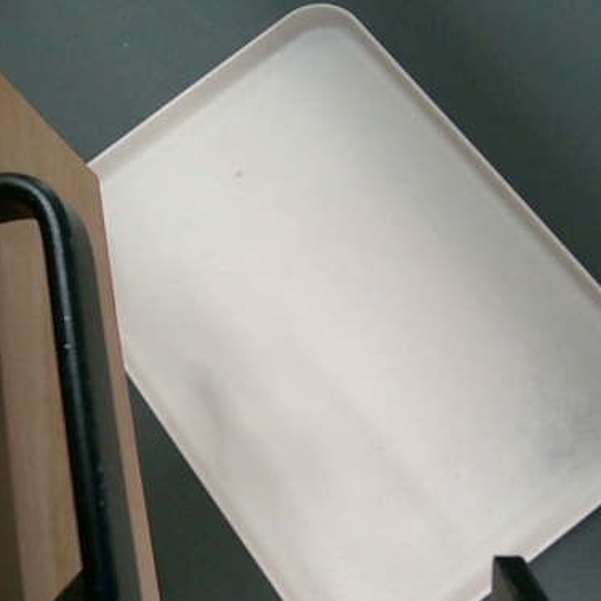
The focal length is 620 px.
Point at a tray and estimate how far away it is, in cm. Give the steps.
Position in the image: (390, 374)
Endpoints: (173, 102), (533, 557)
Size in pixels = √((533 − 173)² + (557 − 102)²) = 580 px
Physical size ≈ 37.7 cm
Depth = focal length × physical size / size in pixels = 620 × 37.7 / 580 = 40.3 cm
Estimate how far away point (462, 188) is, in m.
0.400
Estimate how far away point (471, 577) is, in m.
0.362
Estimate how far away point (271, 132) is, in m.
0.419
